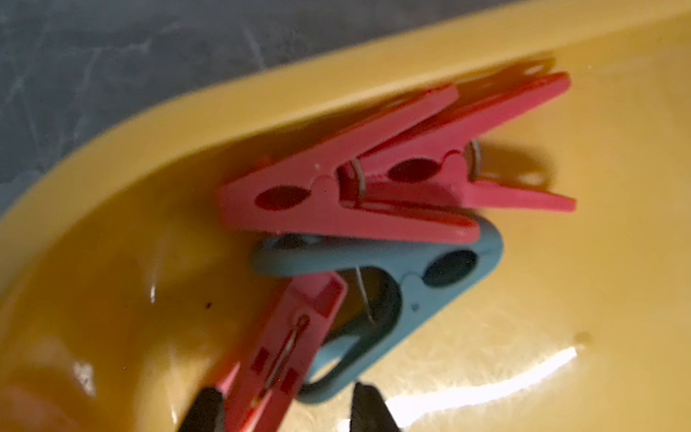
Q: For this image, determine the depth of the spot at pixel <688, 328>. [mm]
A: I'd say 148 mm.
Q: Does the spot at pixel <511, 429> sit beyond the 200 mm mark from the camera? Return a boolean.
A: False
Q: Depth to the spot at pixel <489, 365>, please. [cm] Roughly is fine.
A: 14 cm from the camera.
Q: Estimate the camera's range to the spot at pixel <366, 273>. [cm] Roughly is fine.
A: Its depth is about 12 cm.
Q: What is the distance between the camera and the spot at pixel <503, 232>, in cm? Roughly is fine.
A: The depth is 13 cm.
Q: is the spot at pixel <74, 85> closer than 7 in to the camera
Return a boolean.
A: True
